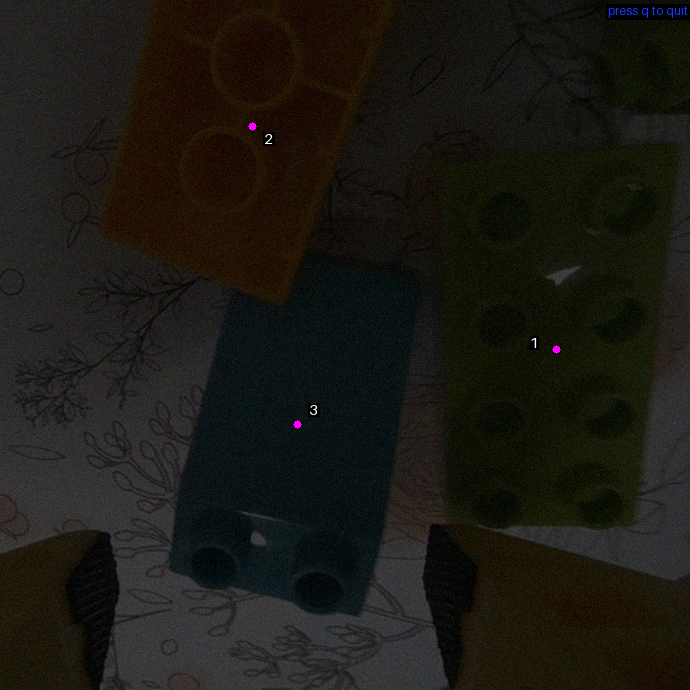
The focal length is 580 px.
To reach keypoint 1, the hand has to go right.
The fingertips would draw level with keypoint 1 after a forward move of 1 centimeter.
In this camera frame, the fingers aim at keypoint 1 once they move up.
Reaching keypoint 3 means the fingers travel 0 centimeters right, 2 centimeters up and 1 centimeter forward.
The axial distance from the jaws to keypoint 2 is 2 centimeters.
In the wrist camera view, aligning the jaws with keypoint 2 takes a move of 0 centimeters left and 6 centimeters up.
